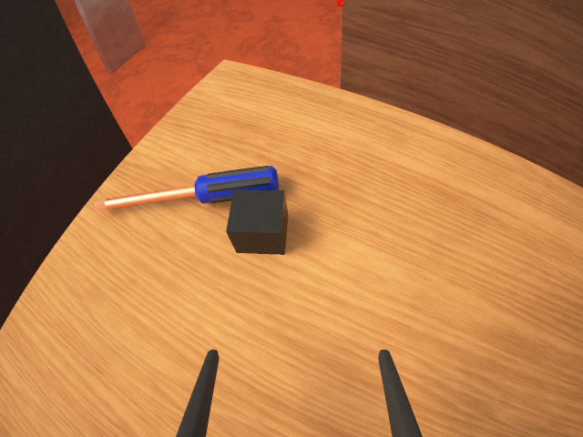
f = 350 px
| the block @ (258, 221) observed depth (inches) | 7.9 |
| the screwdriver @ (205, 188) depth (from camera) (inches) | 9.0 |
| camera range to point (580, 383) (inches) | 6.1 |
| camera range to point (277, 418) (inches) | 6.7 |
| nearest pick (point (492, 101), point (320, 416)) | point (320, 416) |
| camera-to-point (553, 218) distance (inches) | 8.6 |
